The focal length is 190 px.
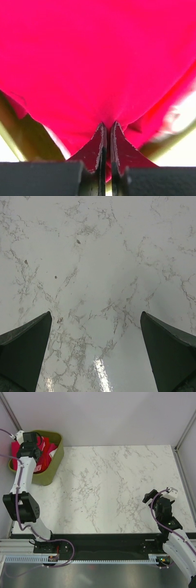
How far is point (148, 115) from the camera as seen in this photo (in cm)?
20.1

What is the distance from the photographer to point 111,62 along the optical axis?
0.570 feet

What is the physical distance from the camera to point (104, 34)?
6.94 inches

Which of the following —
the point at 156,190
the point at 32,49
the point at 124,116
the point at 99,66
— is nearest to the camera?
the point at 156,190

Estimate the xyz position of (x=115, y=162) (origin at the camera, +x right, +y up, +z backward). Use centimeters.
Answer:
(0.7, -2.6, -7.5)

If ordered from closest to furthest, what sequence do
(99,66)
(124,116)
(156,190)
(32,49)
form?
(156,190)
(124,116)
(99,66)
(32,49)

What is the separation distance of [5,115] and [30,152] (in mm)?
51

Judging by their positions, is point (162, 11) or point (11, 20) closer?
point (162, 11)

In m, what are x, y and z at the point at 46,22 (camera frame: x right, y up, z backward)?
(-0.050, 0.073, -0.192)

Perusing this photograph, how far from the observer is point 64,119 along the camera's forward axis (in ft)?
0.606

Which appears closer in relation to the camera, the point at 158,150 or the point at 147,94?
the point at 147,94

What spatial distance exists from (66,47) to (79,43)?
1.3cm

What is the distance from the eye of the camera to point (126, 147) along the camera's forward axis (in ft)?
0.310

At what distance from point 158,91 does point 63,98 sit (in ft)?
0.291

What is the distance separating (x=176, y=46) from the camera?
17.3 cm

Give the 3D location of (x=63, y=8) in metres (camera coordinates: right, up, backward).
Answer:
(-0.033, 0.085, -0.187)

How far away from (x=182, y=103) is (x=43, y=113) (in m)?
0.161

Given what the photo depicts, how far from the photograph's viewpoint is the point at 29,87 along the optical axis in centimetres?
20.0

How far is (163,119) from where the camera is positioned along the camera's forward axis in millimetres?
217

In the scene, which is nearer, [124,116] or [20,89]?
[124,116]

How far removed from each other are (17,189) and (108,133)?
98mm

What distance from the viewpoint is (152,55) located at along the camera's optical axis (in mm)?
172

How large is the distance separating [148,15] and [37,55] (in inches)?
4.48
